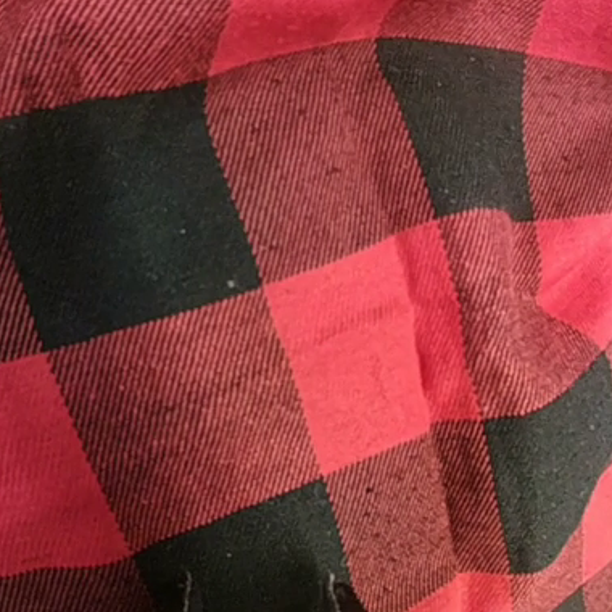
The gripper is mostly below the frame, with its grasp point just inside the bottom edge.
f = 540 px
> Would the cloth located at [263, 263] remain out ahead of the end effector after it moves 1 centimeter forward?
Yes
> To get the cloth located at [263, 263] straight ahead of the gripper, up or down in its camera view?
Up
